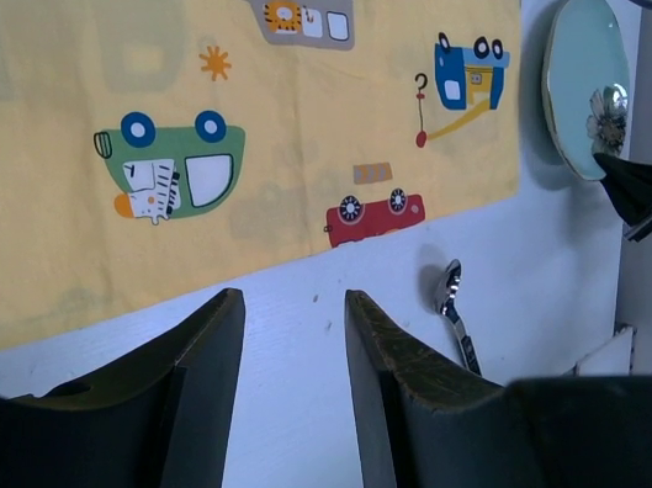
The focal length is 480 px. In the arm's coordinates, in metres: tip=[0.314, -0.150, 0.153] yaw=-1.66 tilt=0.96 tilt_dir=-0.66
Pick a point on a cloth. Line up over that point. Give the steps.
Cloth: pixel (154, 122)
Going straight down, the gripper lands at: (139, 250)
Gap right in the image ≈ 0.011 m
Gap up in the image ≈ 0.069 m
Image right, in the arm's axes = (cos(yaw), sin(yaw)) = (cos(-1.66), sin(-1.66)) = (-0.089, -0.996)
Image up, in the arm's axes = (-sin(yaw), cos(yaw)) = (0.996, -0.089)
Move = gap right * image right + gap up * image up = 0.011 * (-0.089, -0.996) + 0.069 * (0.996, -0.089) = (0.068, -0.017) m
New position = tip + move = (0.314, -0.150) + (0.068, -0.017) = (0.382, -0.167) m
Distance to move = sqrt(0.068^2 + (-0.017)^2) = 0.070 m
Lined up before moving (within 0.02 m)? 0.070 >= 0.02, so no
